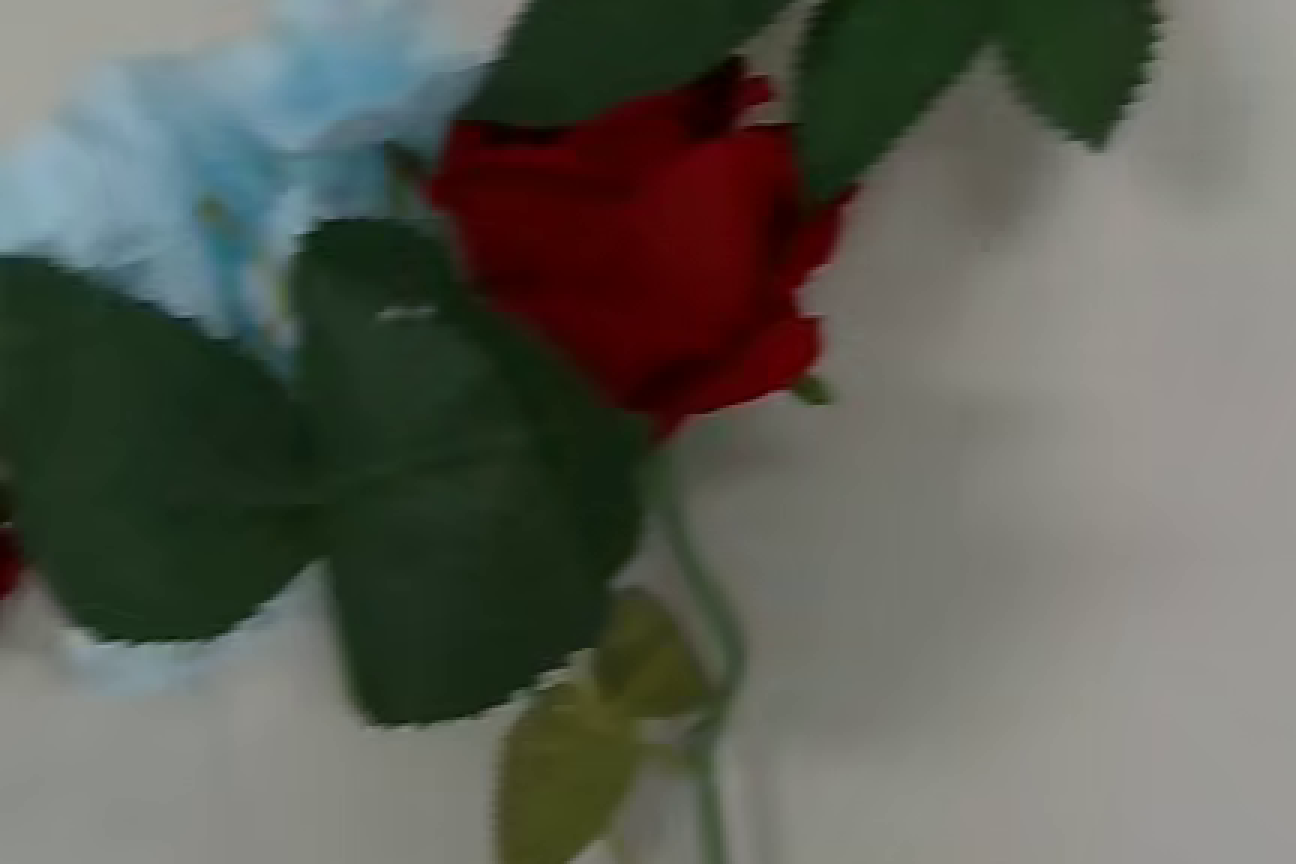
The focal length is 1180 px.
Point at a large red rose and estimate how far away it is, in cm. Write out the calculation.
Location: (676, 253)
Edges: (602, 118), (712, 410)
Size in pixels = sqrt((712 - 602)^2 + (410 - 118)^2) = 312 px
True size: about 5.7 cm
Depth = focal length * true size / size in pixels = 1180 * 5.7 / 312 = 21.6 cm
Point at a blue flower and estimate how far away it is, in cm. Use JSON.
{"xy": [208, 187], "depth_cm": 23.2}
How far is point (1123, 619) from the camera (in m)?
0.242
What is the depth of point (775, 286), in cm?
21.3
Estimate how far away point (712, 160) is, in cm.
20.0
